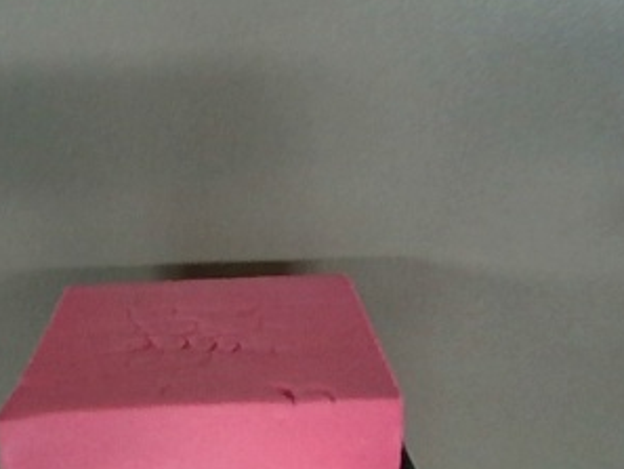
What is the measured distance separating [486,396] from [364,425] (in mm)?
93

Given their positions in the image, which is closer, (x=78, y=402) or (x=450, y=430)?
(x=78, y=402)

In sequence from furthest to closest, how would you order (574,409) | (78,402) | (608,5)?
(574,409)
(608,5)
(78,402)

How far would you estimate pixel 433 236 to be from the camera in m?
0.20

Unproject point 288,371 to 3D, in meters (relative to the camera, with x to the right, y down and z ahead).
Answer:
(-0.004, 0.022, 0.134)

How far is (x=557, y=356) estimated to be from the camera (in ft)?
0.68

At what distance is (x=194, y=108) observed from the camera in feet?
0.62

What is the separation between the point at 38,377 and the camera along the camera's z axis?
0.440 ft

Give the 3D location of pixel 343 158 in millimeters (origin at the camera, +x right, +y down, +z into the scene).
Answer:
(7, -18, 194)

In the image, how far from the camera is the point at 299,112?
191mm

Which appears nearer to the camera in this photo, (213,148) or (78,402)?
(78,402)

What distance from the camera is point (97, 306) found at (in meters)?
0.17

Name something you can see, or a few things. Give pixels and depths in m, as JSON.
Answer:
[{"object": "red block", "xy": [204, 453], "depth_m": 0.125}]

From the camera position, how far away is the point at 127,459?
0.12 meters

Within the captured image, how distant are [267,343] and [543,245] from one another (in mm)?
86

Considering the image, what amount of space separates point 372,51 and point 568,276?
73 millimetres

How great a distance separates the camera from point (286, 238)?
0.20 m

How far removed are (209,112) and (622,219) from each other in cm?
10.2
